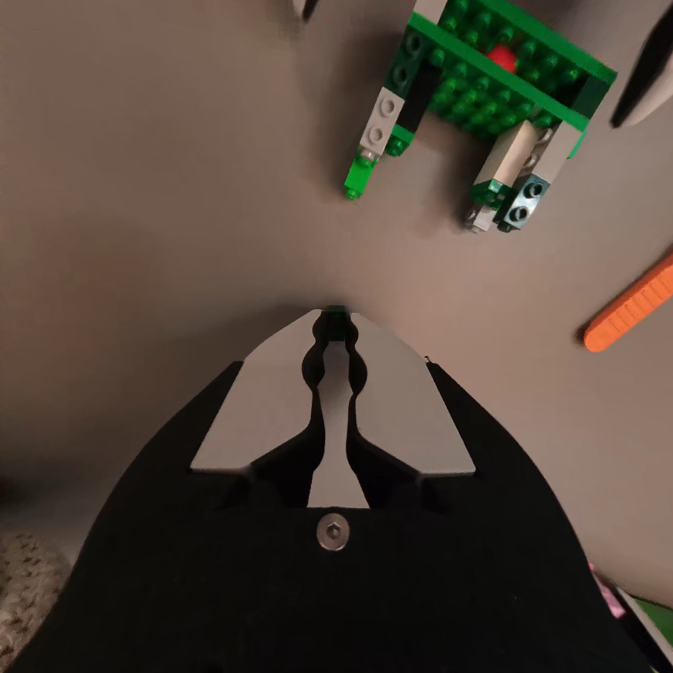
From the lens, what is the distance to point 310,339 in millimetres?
105

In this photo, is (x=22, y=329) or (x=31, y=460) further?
(x=31, y=460)

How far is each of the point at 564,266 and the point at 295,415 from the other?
0.151 metres

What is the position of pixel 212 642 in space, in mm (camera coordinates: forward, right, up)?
(38, -17, -41)

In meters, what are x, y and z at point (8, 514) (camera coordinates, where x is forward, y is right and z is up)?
(0.199, -0.231, -0.125)

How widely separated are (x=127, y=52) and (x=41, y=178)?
0.065m

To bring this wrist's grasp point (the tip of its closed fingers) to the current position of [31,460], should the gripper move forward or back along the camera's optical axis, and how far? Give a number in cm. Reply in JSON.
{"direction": "forward", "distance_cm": 3.8}

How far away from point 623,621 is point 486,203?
323mm

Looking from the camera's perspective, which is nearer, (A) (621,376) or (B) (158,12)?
(B) (158,12)

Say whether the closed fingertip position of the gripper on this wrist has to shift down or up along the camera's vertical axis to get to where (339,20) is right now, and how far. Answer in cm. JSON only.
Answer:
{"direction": "up", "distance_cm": 10.8}

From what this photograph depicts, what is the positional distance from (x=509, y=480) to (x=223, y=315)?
13.6 centimetres

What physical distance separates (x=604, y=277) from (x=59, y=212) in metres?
0.263

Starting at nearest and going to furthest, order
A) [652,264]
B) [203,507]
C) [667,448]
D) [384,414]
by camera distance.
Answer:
[203,507] < [384,414] < [652,264] < [667,448]

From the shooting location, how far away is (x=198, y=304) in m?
0.145

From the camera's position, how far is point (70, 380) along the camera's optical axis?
0.160 meters

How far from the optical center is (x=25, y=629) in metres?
0.133

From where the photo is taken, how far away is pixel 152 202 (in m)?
0.127

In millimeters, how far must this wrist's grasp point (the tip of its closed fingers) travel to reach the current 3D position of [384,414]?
75

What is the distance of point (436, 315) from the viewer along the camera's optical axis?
0.149 metres

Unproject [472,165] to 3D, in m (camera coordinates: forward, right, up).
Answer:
(0.123, 0.059, 0.075)

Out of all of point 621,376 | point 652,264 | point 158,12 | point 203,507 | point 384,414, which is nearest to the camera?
point 203,507

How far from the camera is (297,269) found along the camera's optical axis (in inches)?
5.49

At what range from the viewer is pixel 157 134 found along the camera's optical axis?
11.7 cm

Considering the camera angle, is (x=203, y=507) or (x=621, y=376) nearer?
(x=203, y=507)

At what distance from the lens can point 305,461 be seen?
71 millimetres

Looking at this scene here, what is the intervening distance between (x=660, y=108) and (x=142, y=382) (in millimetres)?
276

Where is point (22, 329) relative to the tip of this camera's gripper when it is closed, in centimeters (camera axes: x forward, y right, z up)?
(0.5, -16.5, -0.6)
